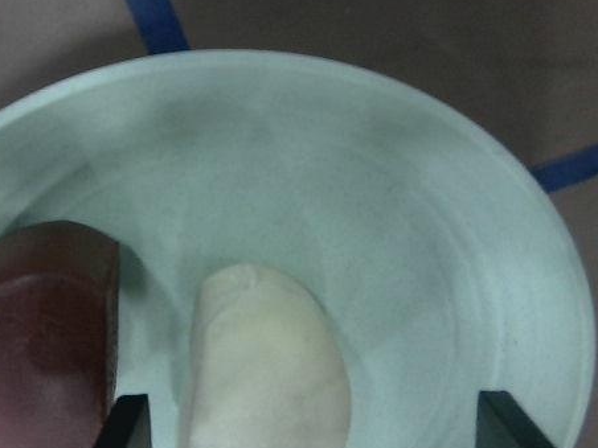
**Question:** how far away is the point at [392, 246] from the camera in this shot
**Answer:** 17.8 centimeters

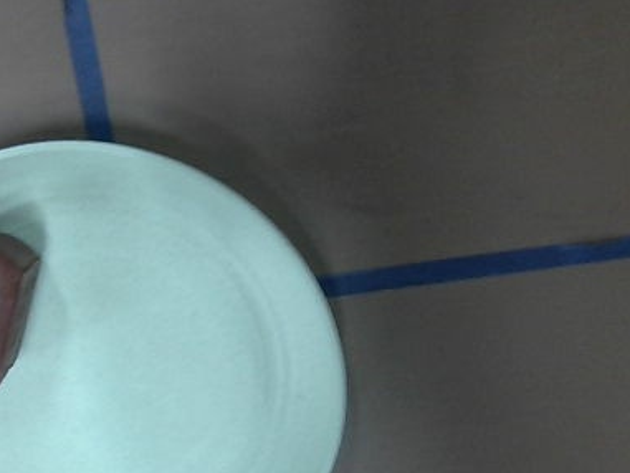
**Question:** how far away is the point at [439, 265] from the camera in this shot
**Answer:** 32.0 centimeters

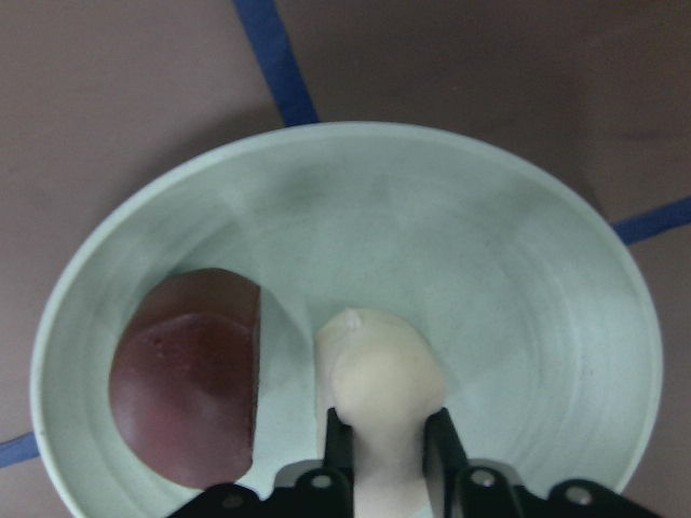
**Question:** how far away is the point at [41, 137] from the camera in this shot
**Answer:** 14.4 centimeters

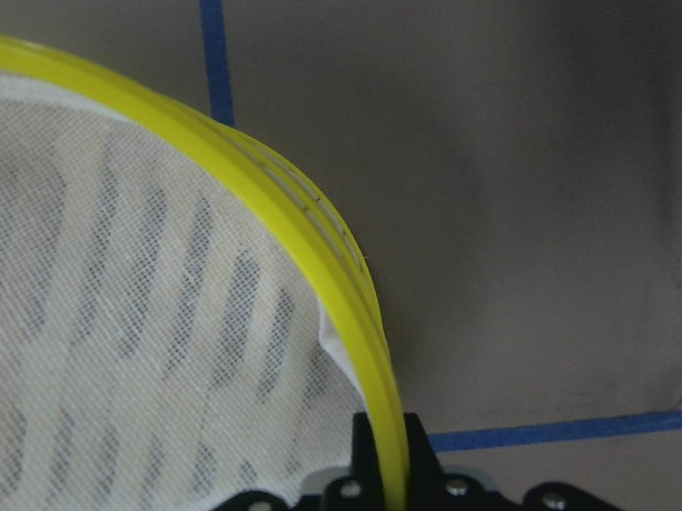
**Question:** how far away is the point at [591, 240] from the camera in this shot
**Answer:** 23.8 centimeters

